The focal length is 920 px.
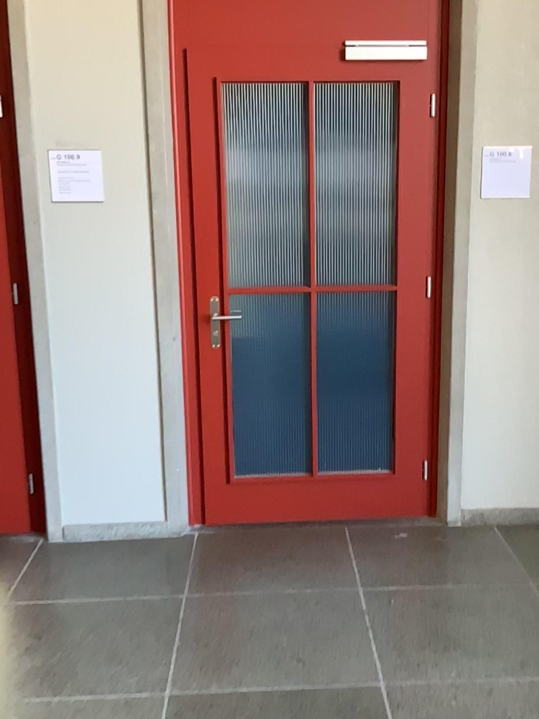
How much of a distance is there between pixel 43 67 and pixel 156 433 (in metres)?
1.61

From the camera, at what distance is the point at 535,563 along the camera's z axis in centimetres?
379

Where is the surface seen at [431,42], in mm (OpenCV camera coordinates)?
(683, -1337, 3848)

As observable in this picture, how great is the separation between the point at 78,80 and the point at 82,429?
1480 millimetres

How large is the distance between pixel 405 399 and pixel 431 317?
39 cm

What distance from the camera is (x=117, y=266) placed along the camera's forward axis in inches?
156

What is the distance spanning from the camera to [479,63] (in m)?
3.83

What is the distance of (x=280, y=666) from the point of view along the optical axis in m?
3.06

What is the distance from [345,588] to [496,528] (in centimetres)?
93

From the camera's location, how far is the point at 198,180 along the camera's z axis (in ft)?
13.0

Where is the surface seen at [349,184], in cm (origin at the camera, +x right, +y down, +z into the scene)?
(35, -77, 400)

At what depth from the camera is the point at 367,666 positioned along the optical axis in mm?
3034

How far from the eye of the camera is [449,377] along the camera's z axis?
4093 millimetres

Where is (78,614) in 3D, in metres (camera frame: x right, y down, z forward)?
(-0.71, 0.95, 3.44)

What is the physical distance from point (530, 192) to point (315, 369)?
123cm

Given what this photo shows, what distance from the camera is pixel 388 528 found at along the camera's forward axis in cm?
421

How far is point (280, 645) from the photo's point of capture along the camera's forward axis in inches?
126

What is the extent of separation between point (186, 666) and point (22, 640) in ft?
2.04
